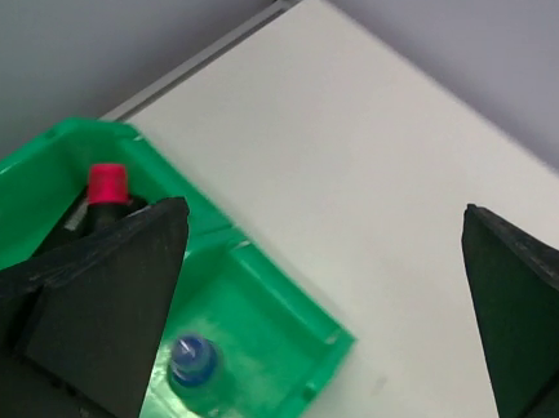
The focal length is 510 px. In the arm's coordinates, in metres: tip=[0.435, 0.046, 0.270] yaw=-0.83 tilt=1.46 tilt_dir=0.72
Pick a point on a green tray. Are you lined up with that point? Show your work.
Green tray: at (283, 347)
Spot straight below the gripper: (252, 367)
Error right in the picture ~ 0.021 m
Error up in the picture ~ 0.015 m
Picture right, in the arm's axes = (cos(yaw), sin(yaw)) = (cos(-0.83), sin(-0.83)) = (0.675, -0.738)
Picture up, in the arm's axes = (-sin(yaw), cos(yaw)) = (0.738, 0.675)
Move = error right * picture right + error up * picture up = 0.021 * (0.675, -0.738) + 0.015 * (0.738, 0.675) = (0.025, -0.005) m
Goal = tip + move = (0.435, 0.046) + (0.025, -0.005) = (0.460, 0.041) m
Distance to move = sqrt(0.025**2 + (-0.005)**2) = 0.025 m
Lined up (within 0.02 m)? 0.025 >= 0.02, so no
